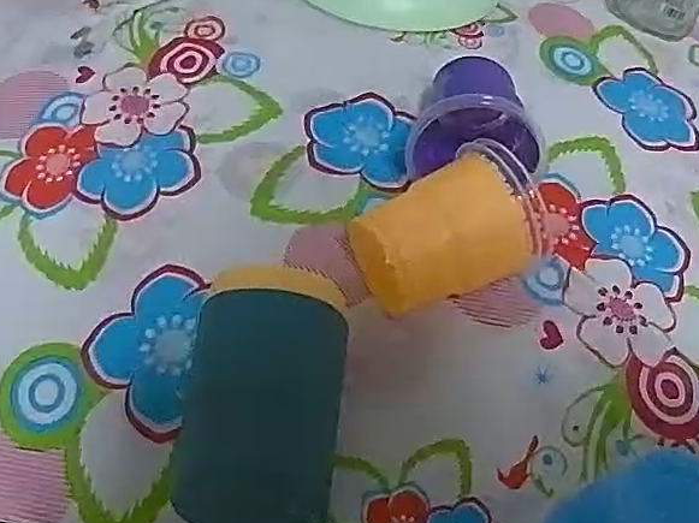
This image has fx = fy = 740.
> If the image were spun a whole turn in its own plane, would the dark teal cup at x=260, y=412 lie to the right or left of the purple cup at x=474, y=124?
1. left
2. right
1.
> A list of the two items meant to run from right to left was accidentally written left to right. Which item heads that mistaken list, the dark teal cup at x=260, y=412 or the purple cup at x=474, y=124?
1. the purple cup
2. the dark teal cup
2.
